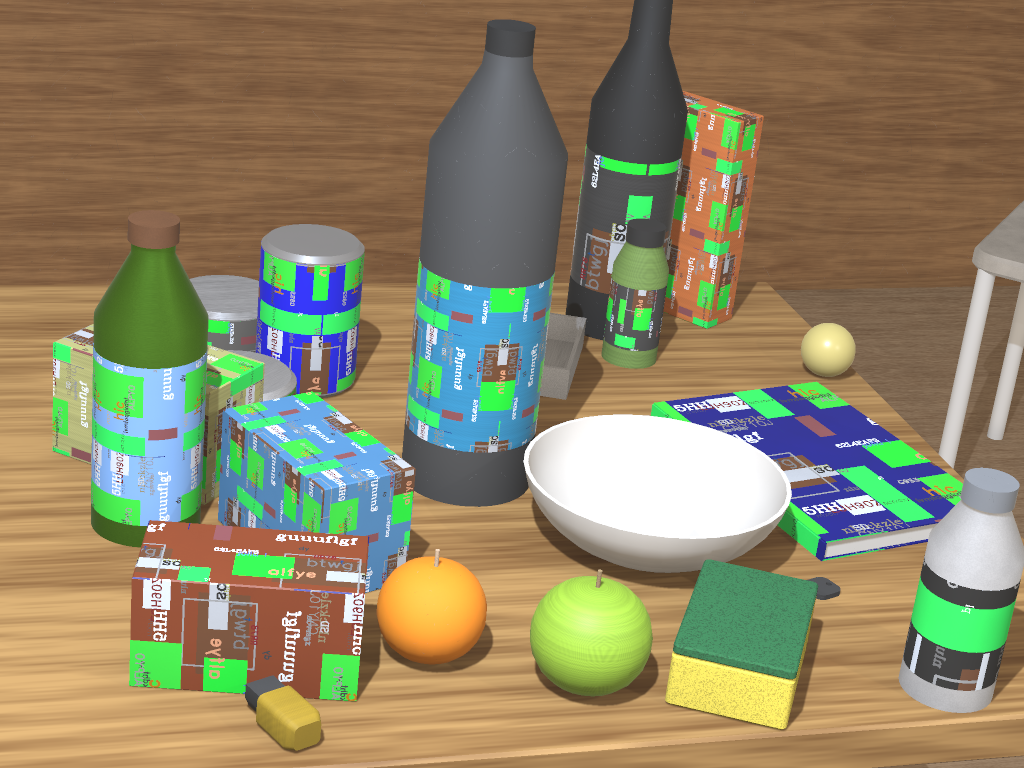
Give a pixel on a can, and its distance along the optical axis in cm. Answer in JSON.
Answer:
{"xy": [311, 304], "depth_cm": 136.8}

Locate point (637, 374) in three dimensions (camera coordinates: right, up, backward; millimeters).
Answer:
(97, 7, -1504)

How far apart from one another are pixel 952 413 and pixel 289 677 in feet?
7.176

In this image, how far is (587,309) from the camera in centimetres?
155.6

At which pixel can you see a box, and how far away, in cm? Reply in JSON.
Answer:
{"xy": [247, 609], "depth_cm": 103.0}

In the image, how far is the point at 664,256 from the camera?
1.493 m

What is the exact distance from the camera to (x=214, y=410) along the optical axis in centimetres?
121.9

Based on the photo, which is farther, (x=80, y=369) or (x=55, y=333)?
(x=55, y=333)

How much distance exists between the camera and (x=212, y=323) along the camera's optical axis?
1441 mm

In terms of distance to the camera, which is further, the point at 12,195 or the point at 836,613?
the point at 12,195

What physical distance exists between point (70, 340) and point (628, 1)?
2.562 meters

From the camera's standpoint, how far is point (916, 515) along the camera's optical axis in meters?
1.299

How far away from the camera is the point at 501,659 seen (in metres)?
1.110

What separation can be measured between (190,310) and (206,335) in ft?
0.077

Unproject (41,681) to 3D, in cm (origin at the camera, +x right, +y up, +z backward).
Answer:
(-25.3, -16.0, -104.4)

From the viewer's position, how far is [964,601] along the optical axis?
3.541ft

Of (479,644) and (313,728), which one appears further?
(479,644)

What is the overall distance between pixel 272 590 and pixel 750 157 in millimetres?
690

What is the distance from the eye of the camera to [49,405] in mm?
1350
